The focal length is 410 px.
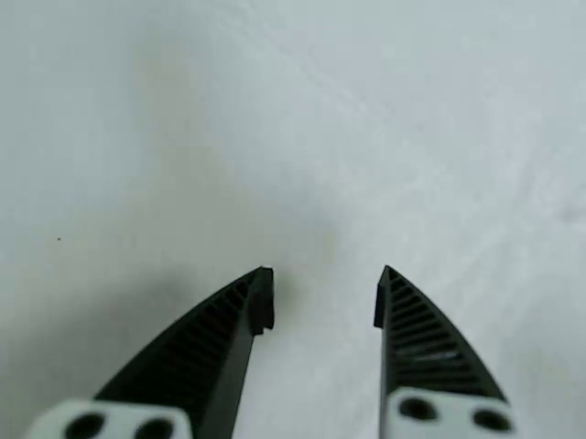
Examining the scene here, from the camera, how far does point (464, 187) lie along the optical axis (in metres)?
0.180

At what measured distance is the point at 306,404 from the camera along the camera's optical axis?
0.151 meters

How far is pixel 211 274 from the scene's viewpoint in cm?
16.6

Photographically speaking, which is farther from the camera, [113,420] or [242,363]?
[242,363]

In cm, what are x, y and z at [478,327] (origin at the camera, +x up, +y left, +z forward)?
(-4.2, -7.2, 16.1)

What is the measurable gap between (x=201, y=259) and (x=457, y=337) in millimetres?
105

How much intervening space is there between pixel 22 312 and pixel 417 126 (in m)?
0.182

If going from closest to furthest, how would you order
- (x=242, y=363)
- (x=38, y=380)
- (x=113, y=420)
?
(x=113, y=420)
(x=242, y=363)
(x=38, y=380)

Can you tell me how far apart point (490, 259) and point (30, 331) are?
18.3 cm

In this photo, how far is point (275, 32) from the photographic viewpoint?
0.674ft

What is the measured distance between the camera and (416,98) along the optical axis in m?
0.194

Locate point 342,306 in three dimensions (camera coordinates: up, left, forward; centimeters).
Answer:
(-3.5, -1.9, 16.3)

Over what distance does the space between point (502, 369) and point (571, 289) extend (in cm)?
4.5

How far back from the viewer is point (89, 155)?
0.598 ft

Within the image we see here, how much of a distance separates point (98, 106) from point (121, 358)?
0.368ft

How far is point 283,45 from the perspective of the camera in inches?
7.99

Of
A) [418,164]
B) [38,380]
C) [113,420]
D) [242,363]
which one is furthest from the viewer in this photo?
[418,164]

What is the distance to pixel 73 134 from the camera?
0.185m

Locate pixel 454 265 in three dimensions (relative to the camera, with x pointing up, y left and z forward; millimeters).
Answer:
(-19, -65, 169)

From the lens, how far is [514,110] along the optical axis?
193mm

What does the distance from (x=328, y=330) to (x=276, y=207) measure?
0.055 metres

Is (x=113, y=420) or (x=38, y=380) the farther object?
(x=38, y=380)

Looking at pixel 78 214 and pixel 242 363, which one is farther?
pixel 78 214
